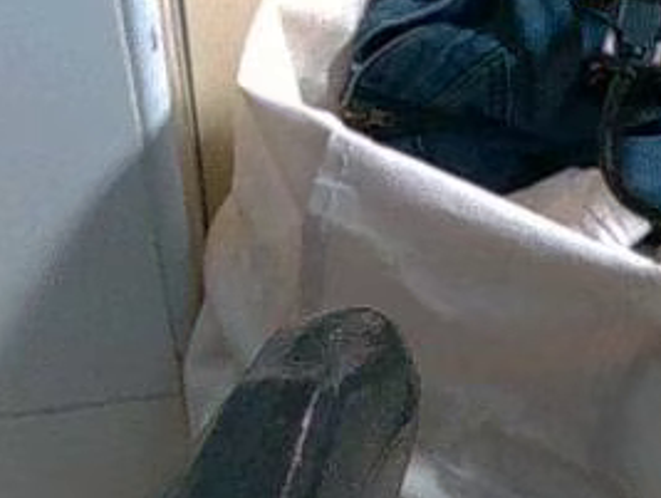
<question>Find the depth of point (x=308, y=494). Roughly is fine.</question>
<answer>7 cm</answer>
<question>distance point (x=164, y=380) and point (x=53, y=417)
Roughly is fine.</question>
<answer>5 cm</answer>
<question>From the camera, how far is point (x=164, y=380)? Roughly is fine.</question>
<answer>46 cm</answer>
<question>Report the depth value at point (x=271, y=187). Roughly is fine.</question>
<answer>34 cm</answer>
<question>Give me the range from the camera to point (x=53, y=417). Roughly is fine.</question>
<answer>46 cm</answer>
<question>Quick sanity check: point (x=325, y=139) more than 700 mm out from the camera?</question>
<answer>no</answer>
